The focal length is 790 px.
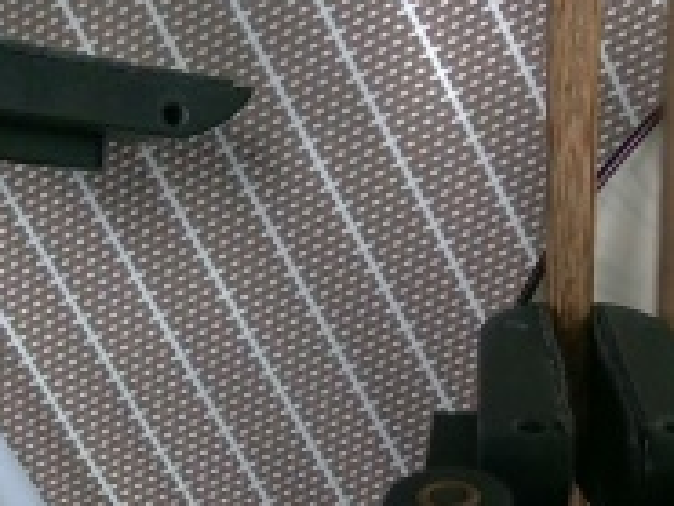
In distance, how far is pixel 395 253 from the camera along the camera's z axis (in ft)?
0.459

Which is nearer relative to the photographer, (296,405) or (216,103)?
(216,103)

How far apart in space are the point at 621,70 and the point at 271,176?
62 mm

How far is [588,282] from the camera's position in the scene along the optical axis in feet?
0.288

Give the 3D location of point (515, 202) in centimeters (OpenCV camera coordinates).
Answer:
(3.1, -0.9, 13.5)

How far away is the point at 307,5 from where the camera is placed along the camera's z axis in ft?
0.459

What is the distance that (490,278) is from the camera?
5.39 inches

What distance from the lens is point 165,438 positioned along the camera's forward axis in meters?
0.151

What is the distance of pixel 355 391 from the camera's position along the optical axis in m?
0.143

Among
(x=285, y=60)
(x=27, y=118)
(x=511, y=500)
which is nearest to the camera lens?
(x=511, y=500)

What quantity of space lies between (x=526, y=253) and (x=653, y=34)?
0.139ft

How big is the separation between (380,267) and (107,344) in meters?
0.051

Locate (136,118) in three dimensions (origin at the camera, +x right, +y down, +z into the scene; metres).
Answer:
(-0.026, -0.018, 0.115)

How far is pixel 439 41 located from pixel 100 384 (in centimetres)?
8.6

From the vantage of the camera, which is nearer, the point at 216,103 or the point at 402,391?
the point at 216,103

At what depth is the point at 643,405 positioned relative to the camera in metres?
0.071

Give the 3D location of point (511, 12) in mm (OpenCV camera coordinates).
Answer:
(29, -40, 133)

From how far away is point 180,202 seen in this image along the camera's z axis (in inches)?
5.79

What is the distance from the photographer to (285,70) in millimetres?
141

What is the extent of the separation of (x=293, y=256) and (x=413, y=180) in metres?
0.025

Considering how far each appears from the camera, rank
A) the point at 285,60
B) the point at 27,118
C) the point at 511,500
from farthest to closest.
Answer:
the point at 285,60
the point at 27,118
the point at 511,500

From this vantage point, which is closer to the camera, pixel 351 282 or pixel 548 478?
pixel 548 478
